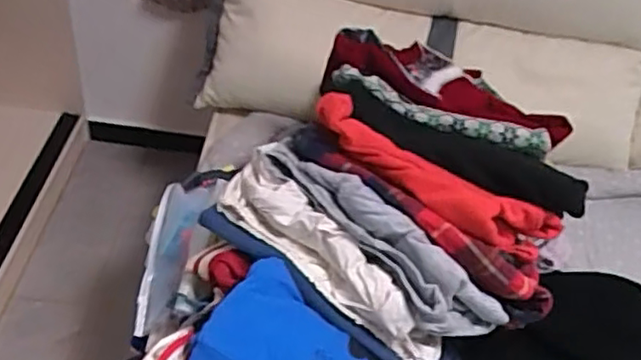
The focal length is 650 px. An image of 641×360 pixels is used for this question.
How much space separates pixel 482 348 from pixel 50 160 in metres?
1.58

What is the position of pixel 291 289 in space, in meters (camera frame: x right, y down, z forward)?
(-0.040, 0.148, 0.877)

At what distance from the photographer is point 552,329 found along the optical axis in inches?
42.01

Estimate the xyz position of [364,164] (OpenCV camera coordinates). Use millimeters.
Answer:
(62, -22, 921)

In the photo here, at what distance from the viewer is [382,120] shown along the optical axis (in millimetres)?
1004

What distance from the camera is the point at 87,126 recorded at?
85.31 inches

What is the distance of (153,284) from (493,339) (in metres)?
0.56

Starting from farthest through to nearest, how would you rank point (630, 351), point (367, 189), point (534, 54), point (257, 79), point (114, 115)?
point (114, 115)
point (257, 79)
point (534, 54)
point (630, 351)
point (367, 189)

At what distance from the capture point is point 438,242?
88.6 cm

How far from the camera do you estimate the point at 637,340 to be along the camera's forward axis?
41.81 inches

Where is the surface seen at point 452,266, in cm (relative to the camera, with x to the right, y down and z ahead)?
(17.6, 11.5, 87.0)

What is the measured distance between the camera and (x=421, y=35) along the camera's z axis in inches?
57.96

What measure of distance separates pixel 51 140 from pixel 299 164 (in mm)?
1423

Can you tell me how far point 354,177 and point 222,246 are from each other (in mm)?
215

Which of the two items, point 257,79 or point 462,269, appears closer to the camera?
point 462,269

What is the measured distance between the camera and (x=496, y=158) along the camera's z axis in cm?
94.4

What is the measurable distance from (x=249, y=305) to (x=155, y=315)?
12.08 inches

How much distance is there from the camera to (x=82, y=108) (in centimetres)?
210.8

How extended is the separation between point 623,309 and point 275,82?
85.5 cm

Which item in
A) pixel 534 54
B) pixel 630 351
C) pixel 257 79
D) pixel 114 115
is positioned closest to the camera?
pixel 630 351

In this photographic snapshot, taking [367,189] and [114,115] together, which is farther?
[114,115]

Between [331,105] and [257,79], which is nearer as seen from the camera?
[331,105]

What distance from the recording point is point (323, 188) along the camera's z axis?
3.069 ft
